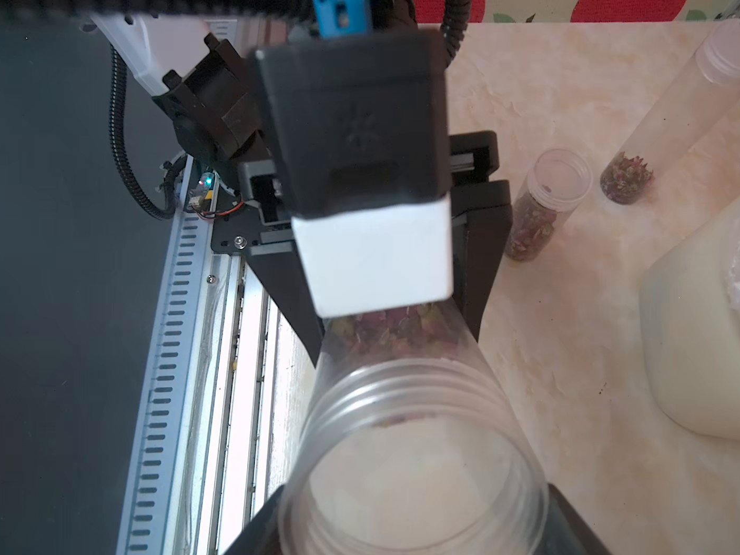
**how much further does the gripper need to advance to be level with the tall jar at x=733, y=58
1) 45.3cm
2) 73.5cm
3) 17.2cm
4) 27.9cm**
4)

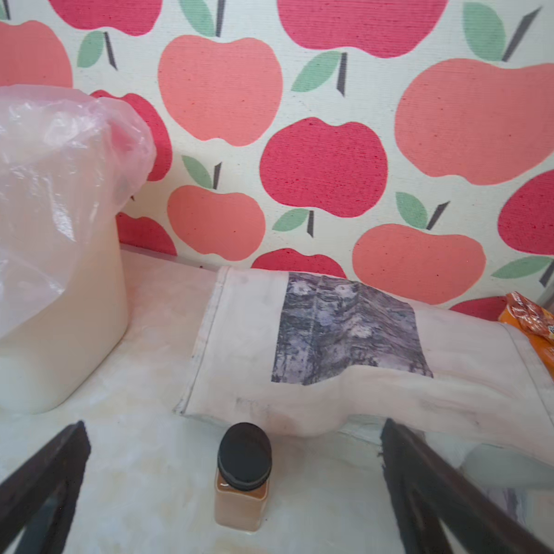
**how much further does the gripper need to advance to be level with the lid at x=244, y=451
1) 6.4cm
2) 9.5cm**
2)

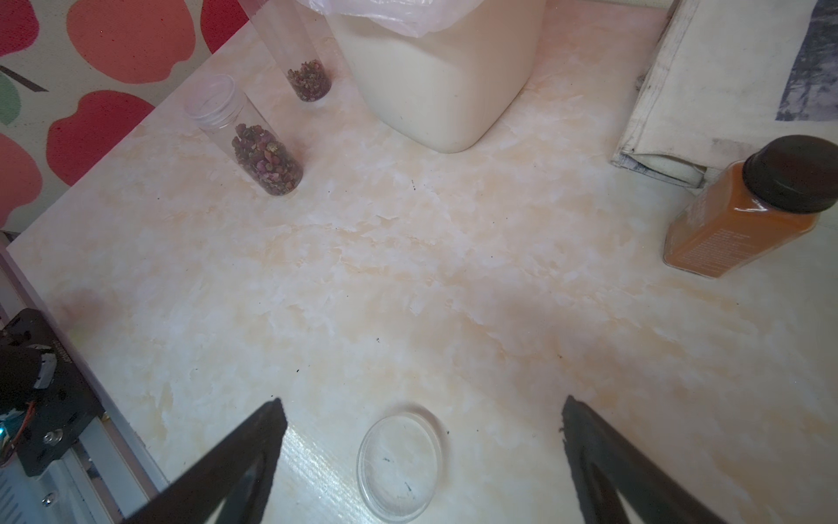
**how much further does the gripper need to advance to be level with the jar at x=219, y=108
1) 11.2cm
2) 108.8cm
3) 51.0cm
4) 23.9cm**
4)

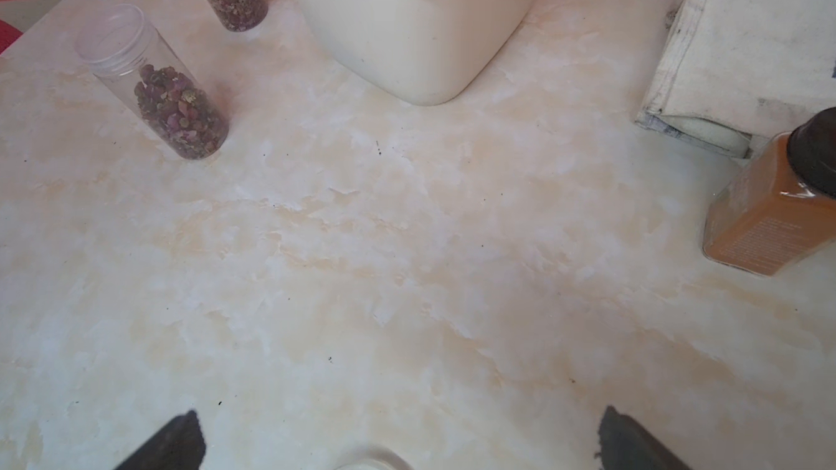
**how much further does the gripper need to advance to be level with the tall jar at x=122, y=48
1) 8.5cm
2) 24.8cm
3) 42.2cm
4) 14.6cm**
2)

